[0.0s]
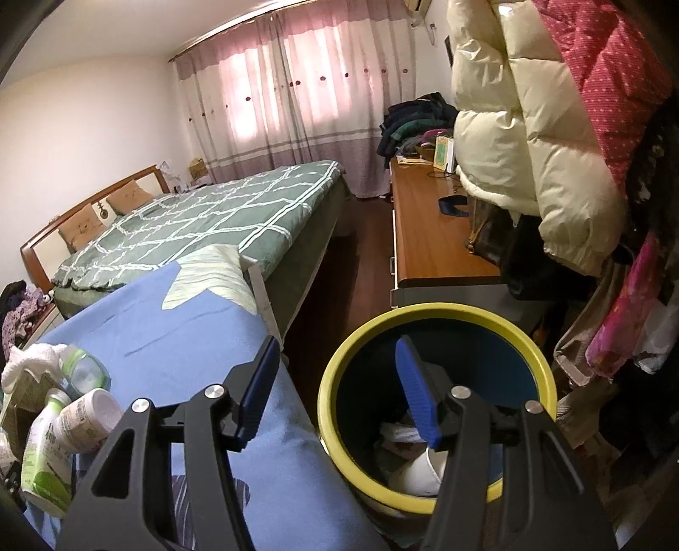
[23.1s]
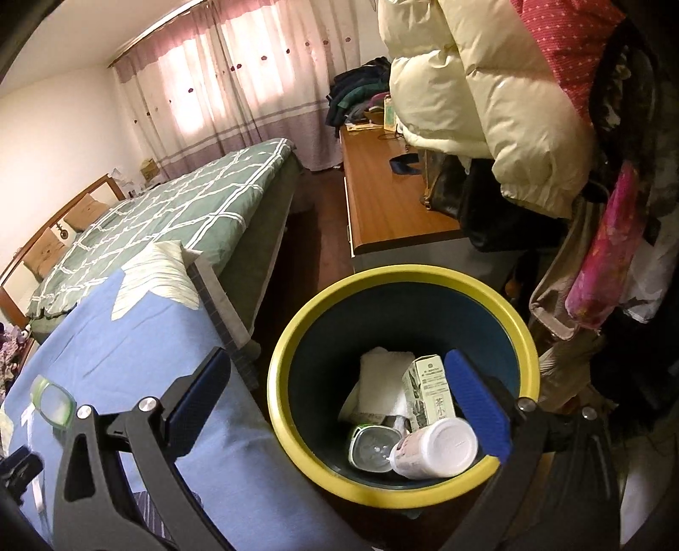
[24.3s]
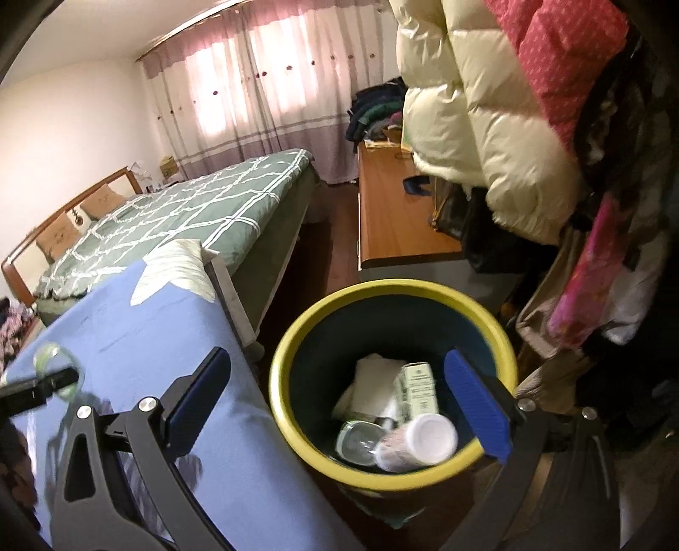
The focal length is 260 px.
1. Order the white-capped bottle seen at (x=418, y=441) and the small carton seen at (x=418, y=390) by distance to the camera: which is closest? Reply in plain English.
The nearer one is the white-capped bottle.
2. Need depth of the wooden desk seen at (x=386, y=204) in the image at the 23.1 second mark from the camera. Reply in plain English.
The wooden desk seen at (x=386, y=204) in the image at the 23.1 second mark sits about 25.9 inches away.
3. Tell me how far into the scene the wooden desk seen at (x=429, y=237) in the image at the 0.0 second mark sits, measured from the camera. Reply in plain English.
Looks like 27.7 inches.
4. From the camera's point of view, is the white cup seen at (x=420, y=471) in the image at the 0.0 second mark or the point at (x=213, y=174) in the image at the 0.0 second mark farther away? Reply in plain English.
The point at (x=213, y=174) in the image at the 0.0 second mark is the farther one.
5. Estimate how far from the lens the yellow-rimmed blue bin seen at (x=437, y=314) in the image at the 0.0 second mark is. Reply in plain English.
Somewhere near 11.6 inches.
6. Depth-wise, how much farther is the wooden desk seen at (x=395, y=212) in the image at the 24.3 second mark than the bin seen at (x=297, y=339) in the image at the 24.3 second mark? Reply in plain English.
By about 18.6 inches.
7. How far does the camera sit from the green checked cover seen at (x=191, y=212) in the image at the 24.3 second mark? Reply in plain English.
Depth: 47.2 inches.
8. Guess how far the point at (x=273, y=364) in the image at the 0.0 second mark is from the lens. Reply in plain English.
That's 4.0 inches.
